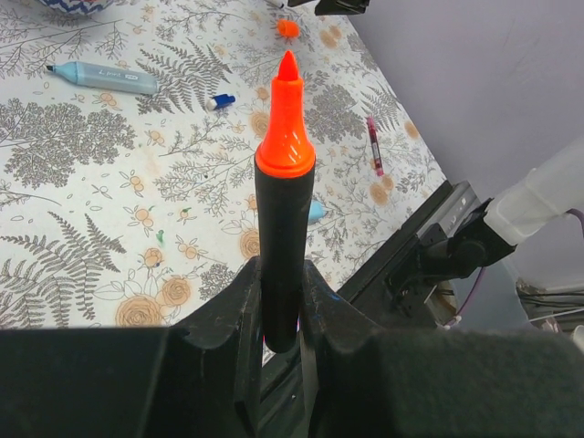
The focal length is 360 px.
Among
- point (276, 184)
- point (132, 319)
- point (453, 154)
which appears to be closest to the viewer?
point (276, 184)

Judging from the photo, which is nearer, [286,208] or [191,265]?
[286,208]

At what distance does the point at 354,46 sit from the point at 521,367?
2.498ft

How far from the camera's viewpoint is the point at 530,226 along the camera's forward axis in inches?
16.74

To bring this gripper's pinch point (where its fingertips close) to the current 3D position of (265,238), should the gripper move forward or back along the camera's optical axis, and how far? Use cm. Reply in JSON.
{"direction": "back", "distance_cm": 4.5}

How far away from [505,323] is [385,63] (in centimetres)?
57.5

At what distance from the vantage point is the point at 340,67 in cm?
64.3

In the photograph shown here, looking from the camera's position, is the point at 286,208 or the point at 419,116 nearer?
the point at 286,208

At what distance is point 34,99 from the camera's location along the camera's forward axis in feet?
1.077

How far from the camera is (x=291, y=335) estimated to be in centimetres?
12.9

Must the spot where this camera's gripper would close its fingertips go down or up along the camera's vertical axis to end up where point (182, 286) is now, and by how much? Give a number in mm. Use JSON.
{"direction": "down", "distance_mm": 44}

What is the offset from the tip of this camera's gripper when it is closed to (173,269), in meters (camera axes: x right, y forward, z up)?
(-0.108, 0.202, -0.028)

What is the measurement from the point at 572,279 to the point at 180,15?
0.847 m

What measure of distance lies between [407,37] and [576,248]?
1.728 ft

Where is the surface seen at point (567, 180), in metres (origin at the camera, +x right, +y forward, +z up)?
(0.307, 0.385, 0.046)

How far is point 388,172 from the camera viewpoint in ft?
2.022

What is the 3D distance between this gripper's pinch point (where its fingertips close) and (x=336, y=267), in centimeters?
33.5

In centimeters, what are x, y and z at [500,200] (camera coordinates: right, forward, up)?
(26.8, 44.1, 2.7)

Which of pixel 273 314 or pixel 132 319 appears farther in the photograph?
pixel 132 319

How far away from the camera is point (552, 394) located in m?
0.030

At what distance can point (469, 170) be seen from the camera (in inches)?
29.30

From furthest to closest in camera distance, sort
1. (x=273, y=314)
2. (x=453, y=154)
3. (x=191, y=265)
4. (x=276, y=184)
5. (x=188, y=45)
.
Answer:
(x=453, y=154)
(x=188, y=45)
(x=191, y=265)
(x=273, y=314)
(x=276, y=184)

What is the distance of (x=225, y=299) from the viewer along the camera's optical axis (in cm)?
9.6

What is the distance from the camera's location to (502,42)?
0.615 metres

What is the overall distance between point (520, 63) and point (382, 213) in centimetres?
36.7

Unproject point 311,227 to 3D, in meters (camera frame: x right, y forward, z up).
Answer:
(0.035, 0.473, -0.007)
